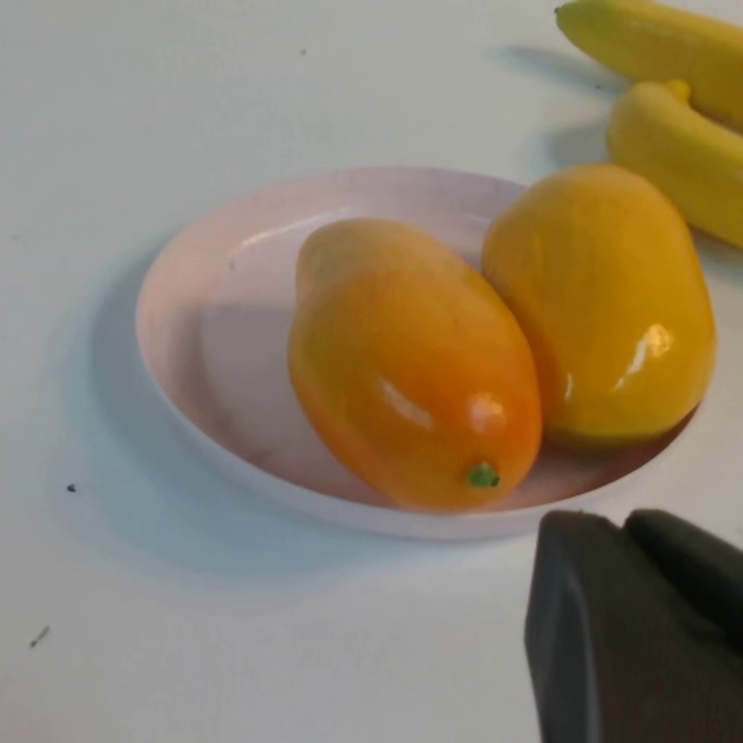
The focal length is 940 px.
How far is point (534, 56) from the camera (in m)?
0.51
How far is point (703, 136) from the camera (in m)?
0.37
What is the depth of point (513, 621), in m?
0.25
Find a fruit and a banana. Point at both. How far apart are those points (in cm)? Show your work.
Fruit: at (412, 364), depth ≈ 23.2 cm
Banana: at (646, 39), depth ≈ 45.2 cm
Difference across the image ≈ 22.0 cm
Depth difference = 45.2 - 23.2 = 22.0 cm
Distance = √(difference across the image² + depth difference²) = √(22.0² + 22.0²) = 31.1 cm
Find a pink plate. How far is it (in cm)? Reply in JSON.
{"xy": [215, 301], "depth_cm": 34.2}
